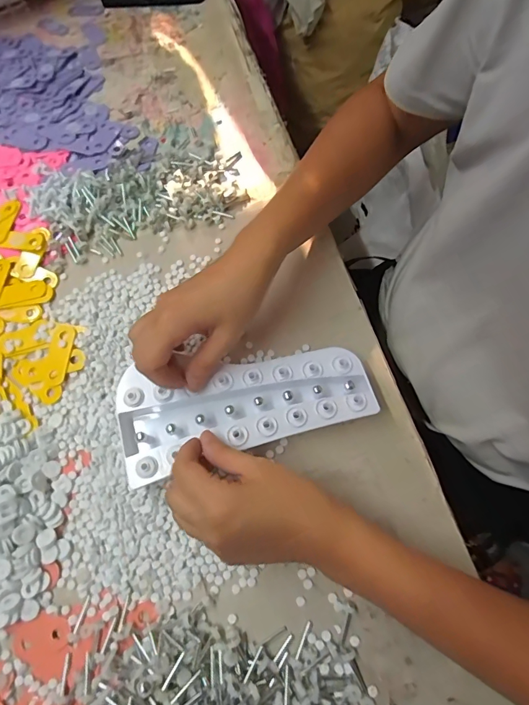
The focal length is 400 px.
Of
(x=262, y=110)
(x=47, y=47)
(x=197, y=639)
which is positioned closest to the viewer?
(x=197, y=639)

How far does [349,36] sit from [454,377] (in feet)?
3.509

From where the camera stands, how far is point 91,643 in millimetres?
323

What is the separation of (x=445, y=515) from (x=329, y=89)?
118.7 cm

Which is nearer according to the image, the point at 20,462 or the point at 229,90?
the point at 20,462

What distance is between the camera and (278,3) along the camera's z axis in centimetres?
99.3

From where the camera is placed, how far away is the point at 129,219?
0.472 m

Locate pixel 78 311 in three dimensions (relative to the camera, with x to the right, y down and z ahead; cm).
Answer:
(-20.0, -4.5, 43.7)

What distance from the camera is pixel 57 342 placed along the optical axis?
1.371 ft

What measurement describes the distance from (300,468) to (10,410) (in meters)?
0.282

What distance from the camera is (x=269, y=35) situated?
1.028 metres

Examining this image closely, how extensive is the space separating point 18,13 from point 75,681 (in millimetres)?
909

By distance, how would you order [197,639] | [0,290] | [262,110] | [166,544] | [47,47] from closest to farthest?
[197,639], [166,544], [0,290], [262,110], [47,47]

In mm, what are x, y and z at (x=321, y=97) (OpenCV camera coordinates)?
(164, -732, 1160)

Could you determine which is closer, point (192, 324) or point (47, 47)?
point (192, 324)

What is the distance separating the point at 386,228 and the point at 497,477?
429 millimetres

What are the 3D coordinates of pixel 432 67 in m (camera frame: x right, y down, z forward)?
(0.131, -0.222, 0.315)

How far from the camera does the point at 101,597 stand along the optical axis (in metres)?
0.338

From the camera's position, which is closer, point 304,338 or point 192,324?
point 192,324

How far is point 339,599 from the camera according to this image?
33.5 centimetres

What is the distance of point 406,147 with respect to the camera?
1.466 feet

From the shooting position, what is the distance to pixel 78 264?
0.460 m

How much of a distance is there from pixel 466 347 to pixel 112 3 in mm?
757
